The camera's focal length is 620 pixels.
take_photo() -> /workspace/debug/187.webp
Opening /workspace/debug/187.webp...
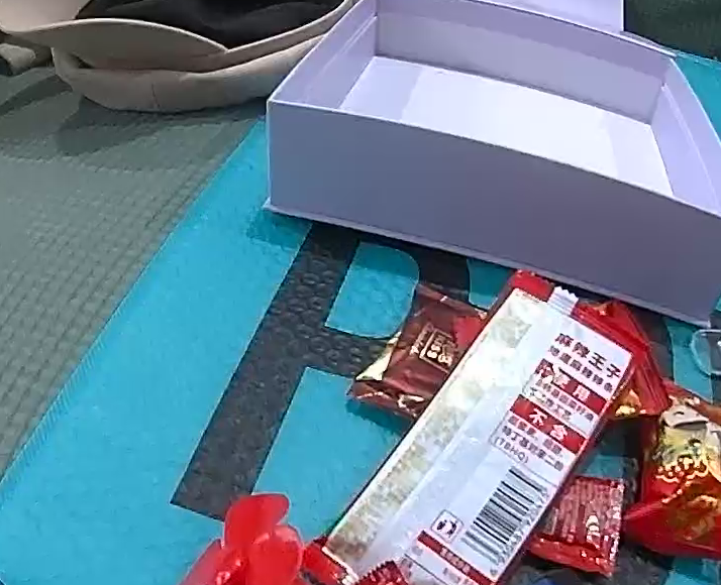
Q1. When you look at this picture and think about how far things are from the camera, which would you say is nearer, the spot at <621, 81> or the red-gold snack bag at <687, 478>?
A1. red-gold snack bag at <687, 478>

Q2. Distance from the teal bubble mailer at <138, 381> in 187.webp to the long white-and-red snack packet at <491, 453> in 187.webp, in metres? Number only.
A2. 0.135

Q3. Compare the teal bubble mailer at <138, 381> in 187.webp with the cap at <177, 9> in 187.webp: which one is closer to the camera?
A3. teal bubble mailer

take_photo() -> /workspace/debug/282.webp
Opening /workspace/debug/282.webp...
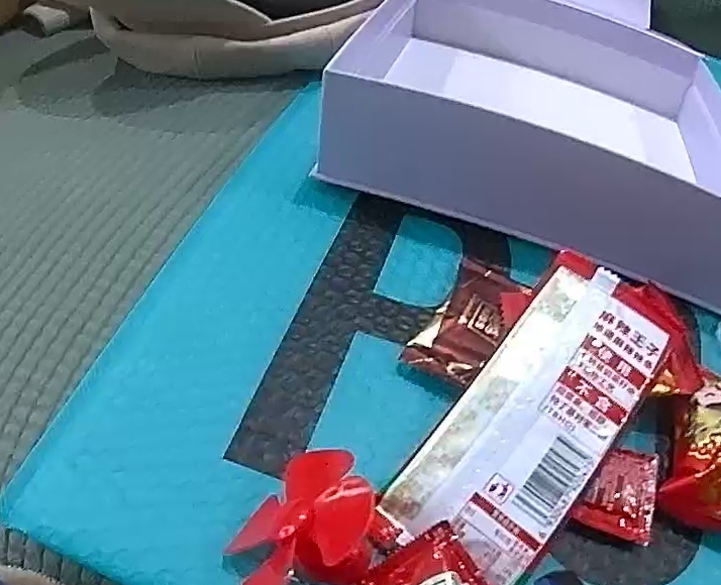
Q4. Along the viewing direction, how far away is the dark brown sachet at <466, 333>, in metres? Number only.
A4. 0.236

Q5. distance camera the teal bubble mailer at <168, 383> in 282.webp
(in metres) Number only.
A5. 0.219

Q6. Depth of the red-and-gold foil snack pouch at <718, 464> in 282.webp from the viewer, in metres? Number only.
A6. 0.191

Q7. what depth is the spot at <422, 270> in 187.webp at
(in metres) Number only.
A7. 0.282

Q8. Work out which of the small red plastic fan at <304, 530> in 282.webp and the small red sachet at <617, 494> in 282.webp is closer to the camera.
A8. small red plastic fan

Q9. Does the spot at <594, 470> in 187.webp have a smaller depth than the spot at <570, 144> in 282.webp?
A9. yes

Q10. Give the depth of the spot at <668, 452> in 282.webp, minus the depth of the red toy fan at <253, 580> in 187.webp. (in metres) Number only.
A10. 0.072

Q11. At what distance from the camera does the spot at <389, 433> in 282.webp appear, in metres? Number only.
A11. 0.213

